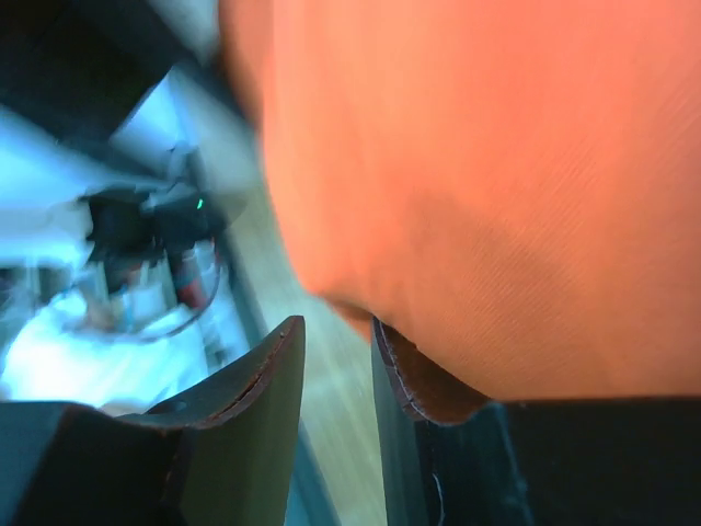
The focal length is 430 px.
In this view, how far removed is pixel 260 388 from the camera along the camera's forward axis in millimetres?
84

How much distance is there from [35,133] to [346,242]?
0.12 m

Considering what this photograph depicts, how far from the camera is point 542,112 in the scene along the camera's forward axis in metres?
0.08

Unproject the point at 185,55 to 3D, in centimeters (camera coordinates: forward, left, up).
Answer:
(16.6, 6.5, 8.2)

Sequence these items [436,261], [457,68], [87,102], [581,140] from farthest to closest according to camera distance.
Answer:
1. [87,102]
2. [436,261]
3. [457,68]
4. [581,140]

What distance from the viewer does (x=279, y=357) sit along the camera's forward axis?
0.10 meters

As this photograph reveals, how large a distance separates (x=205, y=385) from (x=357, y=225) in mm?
75

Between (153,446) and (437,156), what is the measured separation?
0.286ft

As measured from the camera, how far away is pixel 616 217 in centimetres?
6.9

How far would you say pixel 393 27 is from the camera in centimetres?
10.5

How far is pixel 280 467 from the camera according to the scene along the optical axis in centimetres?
9.9

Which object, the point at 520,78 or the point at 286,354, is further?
the point at 286,354

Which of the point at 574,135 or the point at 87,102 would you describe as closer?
the point at 574,135

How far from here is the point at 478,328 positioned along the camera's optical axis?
0.356 ft

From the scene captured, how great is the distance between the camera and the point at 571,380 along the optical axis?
82 millimetres

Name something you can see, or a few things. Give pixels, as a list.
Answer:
- cloth (493, 164)

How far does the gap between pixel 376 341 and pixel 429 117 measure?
0.06 meters

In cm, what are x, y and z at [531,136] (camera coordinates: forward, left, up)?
(7.9, -3.3, 2.4)
